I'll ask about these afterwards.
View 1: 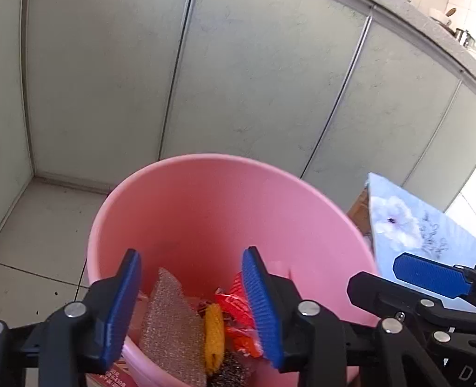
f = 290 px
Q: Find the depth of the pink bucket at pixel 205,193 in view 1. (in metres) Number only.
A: 0.282
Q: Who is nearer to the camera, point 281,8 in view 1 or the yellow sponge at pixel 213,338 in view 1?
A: yellow sponge at pixel 213,338 in view 1
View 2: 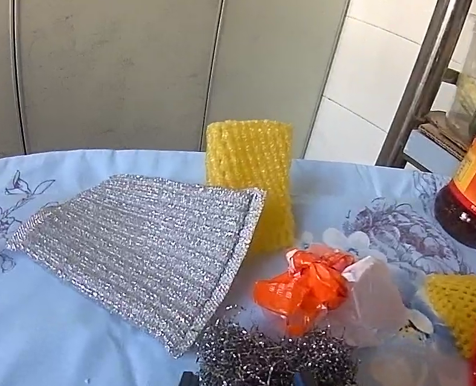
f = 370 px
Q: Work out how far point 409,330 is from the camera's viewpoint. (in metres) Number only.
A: 0.192
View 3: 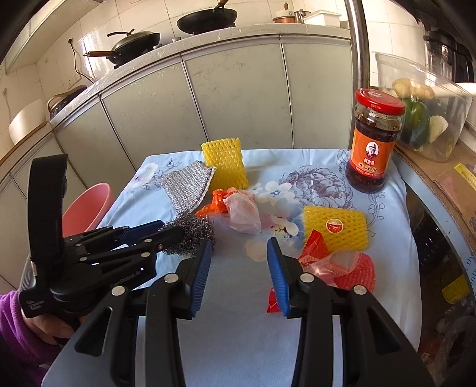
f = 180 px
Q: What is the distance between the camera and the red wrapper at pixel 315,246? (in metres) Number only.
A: 0.158
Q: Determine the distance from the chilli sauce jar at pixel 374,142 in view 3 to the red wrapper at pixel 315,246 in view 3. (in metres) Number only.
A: 0.140
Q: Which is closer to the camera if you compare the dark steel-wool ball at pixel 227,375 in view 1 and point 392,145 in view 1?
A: dark steel-wool ball at pixel 227,375 in view 1
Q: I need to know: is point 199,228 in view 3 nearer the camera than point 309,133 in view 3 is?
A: yep
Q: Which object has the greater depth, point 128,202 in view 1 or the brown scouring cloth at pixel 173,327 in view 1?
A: brown scouring cloth at pixel 173,327 in view 1
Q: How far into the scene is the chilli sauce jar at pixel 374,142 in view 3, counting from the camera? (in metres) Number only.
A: 0.164
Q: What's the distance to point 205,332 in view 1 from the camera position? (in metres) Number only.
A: 0.268
